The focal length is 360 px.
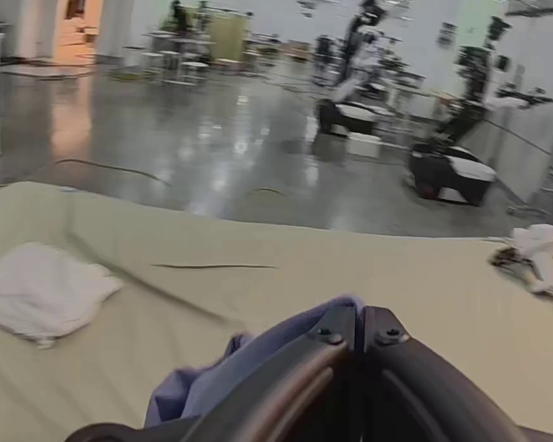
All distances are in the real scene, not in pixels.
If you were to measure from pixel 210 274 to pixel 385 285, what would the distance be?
392mm

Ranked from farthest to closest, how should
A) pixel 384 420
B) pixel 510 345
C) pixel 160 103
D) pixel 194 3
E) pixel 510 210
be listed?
pixel 194 3
pixel 160 103
pixel 510 210
pixel 510 345
pixel 384 420

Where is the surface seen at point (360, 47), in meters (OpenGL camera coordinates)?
(0.855, 1.872, -3.495)

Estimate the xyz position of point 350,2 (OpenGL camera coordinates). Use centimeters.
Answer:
(126.1, 413.2, -587.3)

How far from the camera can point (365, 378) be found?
92mm

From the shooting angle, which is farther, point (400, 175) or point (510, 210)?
point (400, 175)

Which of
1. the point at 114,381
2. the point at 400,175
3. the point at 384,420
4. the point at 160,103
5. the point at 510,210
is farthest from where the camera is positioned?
the point at 160,103

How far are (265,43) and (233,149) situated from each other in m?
3.989

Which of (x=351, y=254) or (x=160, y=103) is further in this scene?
(x=160, y=103)

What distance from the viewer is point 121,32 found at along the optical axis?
220.73 inches

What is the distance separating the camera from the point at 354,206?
2318 mm

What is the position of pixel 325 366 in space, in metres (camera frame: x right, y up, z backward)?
(0.010, -0.035, -0.083)

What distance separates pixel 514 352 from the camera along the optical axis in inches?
23.84

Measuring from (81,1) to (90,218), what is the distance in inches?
266.64

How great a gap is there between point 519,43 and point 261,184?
285.9cm

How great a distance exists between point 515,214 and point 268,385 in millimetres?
3011

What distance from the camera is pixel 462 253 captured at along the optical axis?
3.183 ft

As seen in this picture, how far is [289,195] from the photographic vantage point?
2.361 metres

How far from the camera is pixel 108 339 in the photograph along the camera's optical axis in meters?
0.572

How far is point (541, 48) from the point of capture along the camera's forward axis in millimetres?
2269

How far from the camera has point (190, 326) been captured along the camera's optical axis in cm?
63.5

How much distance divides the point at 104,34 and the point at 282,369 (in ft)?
23.647

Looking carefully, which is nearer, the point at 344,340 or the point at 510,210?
the point at 344,340
